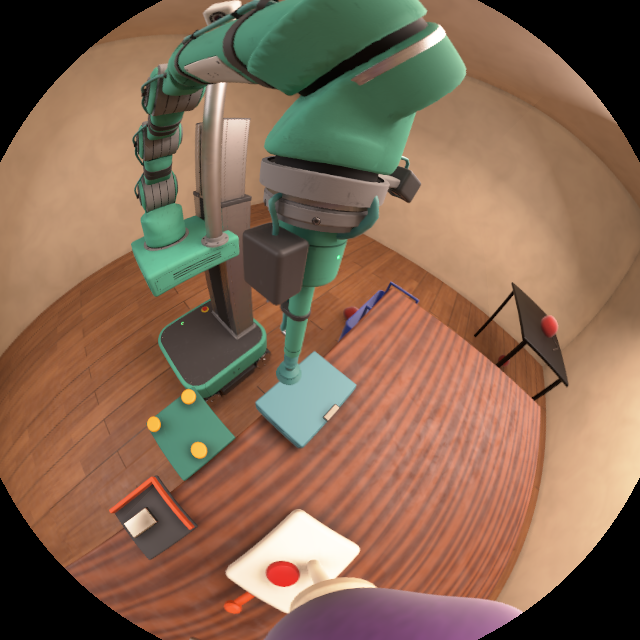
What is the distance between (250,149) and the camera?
7.319 ft

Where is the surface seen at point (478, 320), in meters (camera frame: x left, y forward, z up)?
(-1.893, 2.083, -0.006)

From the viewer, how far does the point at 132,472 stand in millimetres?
637

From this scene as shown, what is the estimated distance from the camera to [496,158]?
1219 mm

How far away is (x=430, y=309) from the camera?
2.00 meters

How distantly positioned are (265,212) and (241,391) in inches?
103.49

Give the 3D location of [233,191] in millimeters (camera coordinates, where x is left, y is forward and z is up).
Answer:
(282, 576, 420)

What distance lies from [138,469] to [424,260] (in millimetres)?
3366

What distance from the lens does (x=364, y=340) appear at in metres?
0.63

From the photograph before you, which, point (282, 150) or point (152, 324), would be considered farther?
point (152, 324)

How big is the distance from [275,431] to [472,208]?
2.67m

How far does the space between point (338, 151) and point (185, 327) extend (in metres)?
1.25

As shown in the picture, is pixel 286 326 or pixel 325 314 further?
pixel 325 314

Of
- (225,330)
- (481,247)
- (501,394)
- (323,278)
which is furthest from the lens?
(481,247)

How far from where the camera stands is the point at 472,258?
2.03m

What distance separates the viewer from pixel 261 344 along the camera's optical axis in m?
1.09

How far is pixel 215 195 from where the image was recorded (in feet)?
1.53

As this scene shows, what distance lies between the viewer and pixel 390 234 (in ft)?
8.54

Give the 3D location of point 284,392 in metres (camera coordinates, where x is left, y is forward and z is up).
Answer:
(0.077, 0.443, -0.157)

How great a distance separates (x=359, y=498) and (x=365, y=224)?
1.621 ft

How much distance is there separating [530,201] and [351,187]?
2726mm

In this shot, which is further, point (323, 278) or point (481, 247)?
point (481, 247)

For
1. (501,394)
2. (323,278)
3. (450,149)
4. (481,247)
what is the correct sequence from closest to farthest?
1. (323,278)
2. (501,394)
3. (450,149)
4. (481,247)
